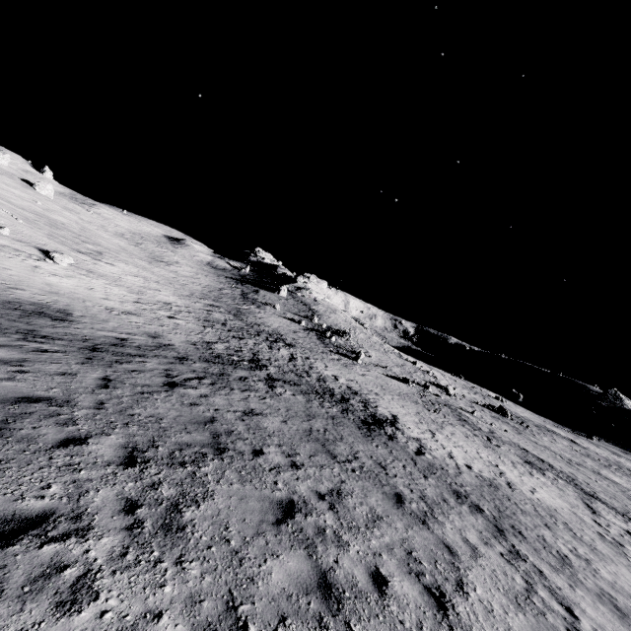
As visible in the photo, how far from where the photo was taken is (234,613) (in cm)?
363

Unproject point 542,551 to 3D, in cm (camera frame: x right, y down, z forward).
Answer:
(693, 720, 962)

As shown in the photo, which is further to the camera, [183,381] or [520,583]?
[183,381]

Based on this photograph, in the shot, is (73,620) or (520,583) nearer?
(73,620)

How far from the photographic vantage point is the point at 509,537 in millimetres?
9617

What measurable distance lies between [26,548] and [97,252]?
147 feet

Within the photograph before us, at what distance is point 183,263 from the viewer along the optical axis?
76062mm

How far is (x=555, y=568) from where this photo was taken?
29.0 ft

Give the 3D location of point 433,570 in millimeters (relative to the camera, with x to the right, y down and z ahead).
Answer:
(2274, 4919, 6090)

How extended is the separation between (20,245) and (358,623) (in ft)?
101

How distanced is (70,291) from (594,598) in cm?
2765

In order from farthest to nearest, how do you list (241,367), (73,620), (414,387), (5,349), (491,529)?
(414,387) > (241,367) > (491,529) > (5,349) > (73,620)

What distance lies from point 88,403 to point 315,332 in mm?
51600

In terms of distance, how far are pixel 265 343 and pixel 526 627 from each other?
2815 centimetres

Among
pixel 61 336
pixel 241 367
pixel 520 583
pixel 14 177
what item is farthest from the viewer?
pixel 14 177

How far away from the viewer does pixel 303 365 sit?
94.7 feet

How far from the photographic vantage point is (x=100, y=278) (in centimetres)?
2759

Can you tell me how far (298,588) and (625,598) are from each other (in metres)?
10.7

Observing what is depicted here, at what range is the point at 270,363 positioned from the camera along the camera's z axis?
24.6m

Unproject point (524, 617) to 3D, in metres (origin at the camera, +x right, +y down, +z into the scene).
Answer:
(3.86, 5.60, 5.84)

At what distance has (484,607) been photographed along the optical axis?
5613 mm

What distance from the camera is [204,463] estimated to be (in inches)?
265

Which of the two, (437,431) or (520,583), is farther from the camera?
(437,431)
